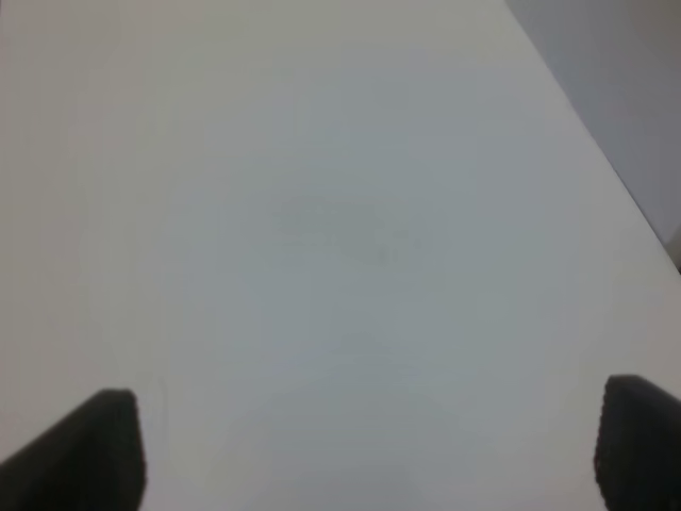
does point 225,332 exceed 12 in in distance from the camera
yes
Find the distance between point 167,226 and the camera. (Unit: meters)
0.460 m
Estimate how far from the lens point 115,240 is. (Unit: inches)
17.7 in
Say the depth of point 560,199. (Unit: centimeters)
50.3 cm
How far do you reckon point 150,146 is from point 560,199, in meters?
0.321 m
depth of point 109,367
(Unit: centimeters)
38.9 cm
